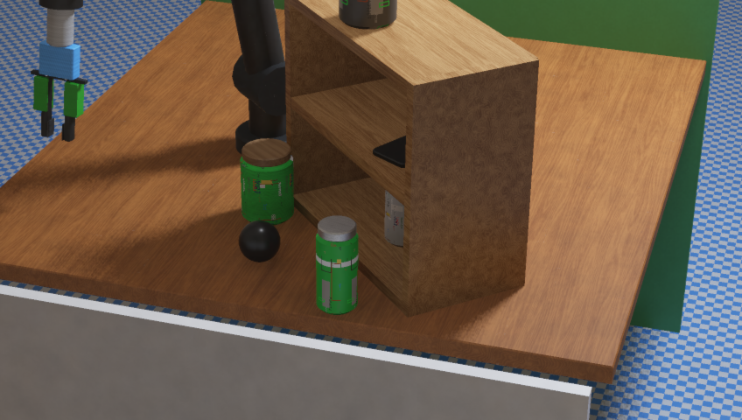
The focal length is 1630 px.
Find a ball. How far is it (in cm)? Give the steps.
Location: (259, 241)
Edge pixels: (259, 220), (259, 262)
Span in pixels = 262 − 220 = 42 px
Physical span ≈ 6.2 cm
Distance from the camera = focal length × physical span / span in pixels = 1630 × 6.2 / 42 = 240.6 cm
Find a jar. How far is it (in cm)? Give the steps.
Location: (337, 265)
Edge pixels: (337, 215), (337, 314)
Span in pixels = 314 − 215 = 99 px
Physical span ≈ 14.5 cm
Distance from the camera = focal length × physical span / span in pixels = 1630 × 14.5 / 99 = 238.7 cm
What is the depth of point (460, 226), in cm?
233.6
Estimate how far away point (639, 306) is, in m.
3.52
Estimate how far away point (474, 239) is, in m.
2.36
